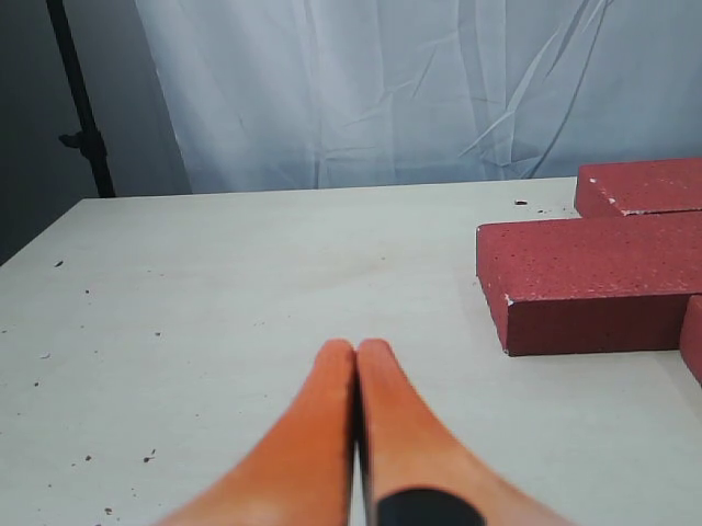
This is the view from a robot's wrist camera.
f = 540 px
The real-world distance between the spot at (x=499, y=267) and the dark stand pole at (x=82, y=103) is approximately 22.9 inches.
Of the spot at (x=499, y=267) and the dark stand pole at (x=82, y=103), the one farther from the camera is the dark stand pole at (x=82, y=103).
From the camera's viewpoint, the farther of the spot at (x=683, y=259) and the spot at (x=295, y=273) is the spot at (x=295, y=273).
The spot at (x=366, y=238) appears at a camera distance of 22.8 inches.
In this photo, of the spot at (x=148, y=339) and the spot at (x=368, y=29), the one closer to the camera is the spot at (x=148, y=339).
The estimated depth of the spot at (x=108, y=149) from the camera is 30.2 inches.
The spot at (x=366, y=238) lies at a distance from the spot at (x=683, y=259) of about 11.3 inches.
